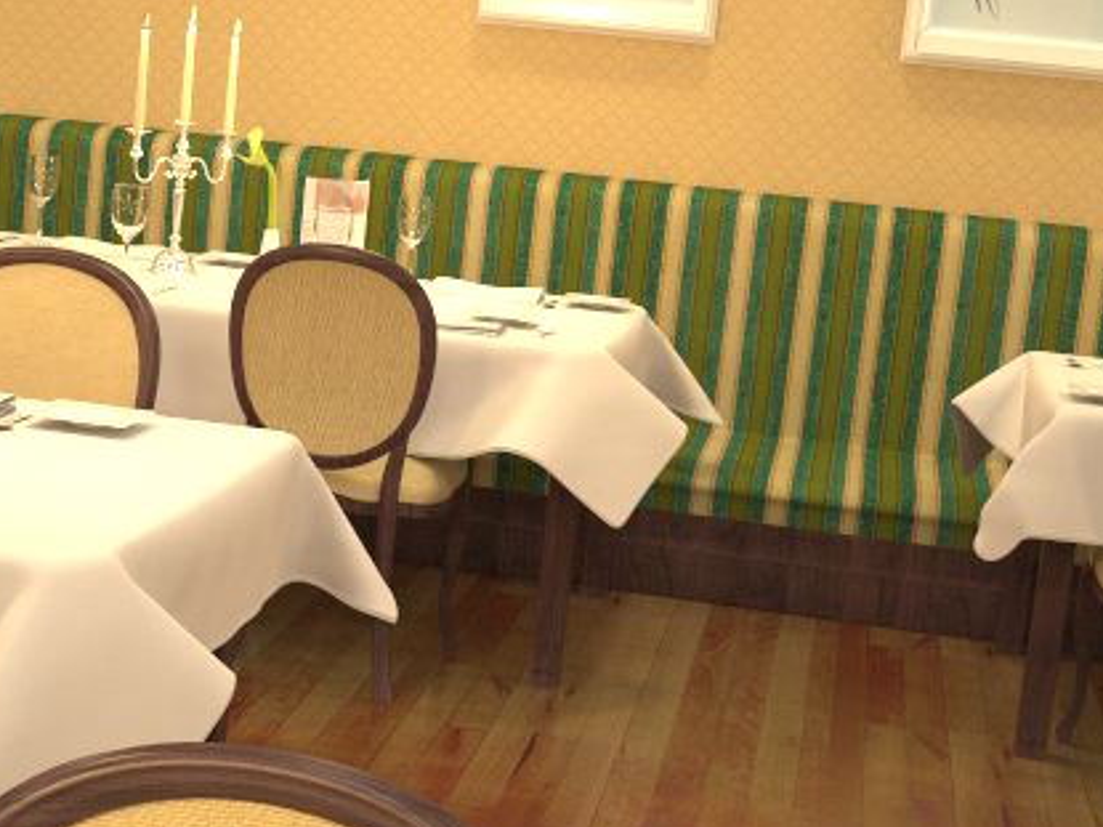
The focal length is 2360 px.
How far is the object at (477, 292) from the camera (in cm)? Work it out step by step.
Endpoints: (427, 289), (544, 295)
Real size ≈ 29.2 cm
Size in pixels = √((544 - 427)² + (295 - 289)²) = 117 px
Distance = focal length × real size / size in pixels = 2360 × 29.2 / 117 = 589.0 cm
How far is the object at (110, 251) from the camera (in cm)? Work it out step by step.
Endpoints: (41, 244), (157, 258)
Real size ≈ 29.7 cm
Size in pixels = √((157 - 41)² + (258 - 244)²) = 117 px
Distance = focal length × real size / size in pixels = 2360 × 29.7 / 117 = 599.1 cm
